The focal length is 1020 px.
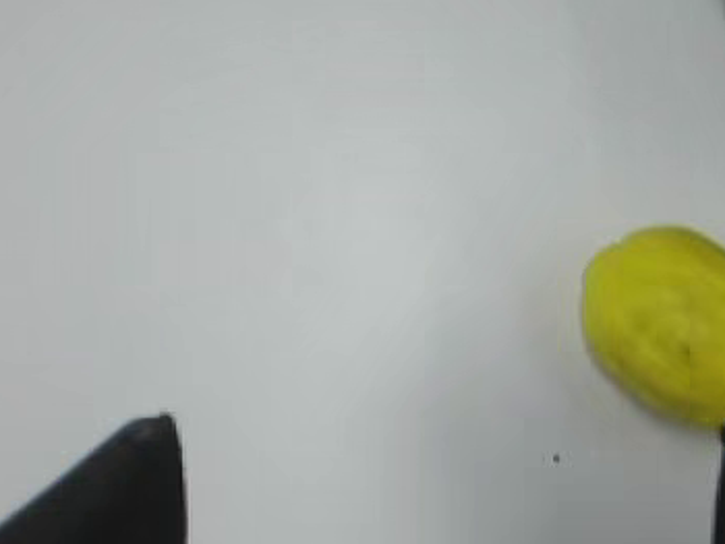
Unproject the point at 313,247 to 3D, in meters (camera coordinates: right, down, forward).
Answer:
(-0.019, -0.010, 0.395)

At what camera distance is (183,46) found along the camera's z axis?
40.6 cm

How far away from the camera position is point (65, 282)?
39.8 cm

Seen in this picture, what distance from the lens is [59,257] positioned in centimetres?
40.0

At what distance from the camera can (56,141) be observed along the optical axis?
0.41 meters

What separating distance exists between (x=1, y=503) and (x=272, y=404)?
10.4cm

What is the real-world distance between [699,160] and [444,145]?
0.10 metres

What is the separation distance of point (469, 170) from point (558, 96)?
47mm

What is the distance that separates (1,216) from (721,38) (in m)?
0.29

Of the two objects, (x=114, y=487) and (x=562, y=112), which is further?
(x=562, y=112)

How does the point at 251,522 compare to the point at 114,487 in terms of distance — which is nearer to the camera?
the point at 114,487

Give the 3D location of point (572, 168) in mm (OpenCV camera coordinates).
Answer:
(82, -40, 392)

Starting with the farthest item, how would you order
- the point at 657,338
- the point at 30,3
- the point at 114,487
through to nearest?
the point at 30,3
the point at 657,338
the point at 114,487

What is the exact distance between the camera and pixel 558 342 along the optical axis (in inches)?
15.16

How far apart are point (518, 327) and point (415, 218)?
0.06 metres

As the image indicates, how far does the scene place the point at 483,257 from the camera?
1.281 ft

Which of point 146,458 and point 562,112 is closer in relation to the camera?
point 146,458

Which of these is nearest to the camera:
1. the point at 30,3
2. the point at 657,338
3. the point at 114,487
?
the point at 114,487

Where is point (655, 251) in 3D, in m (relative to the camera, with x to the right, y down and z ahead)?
(0.099, -0.007, 0.338)

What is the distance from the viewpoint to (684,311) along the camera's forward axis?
1.065ft

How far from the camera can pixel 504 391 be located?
1.260 ft

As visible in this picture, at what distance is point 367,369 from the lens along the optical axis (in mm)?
388

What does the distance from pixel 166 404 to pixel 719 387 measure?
200 mm
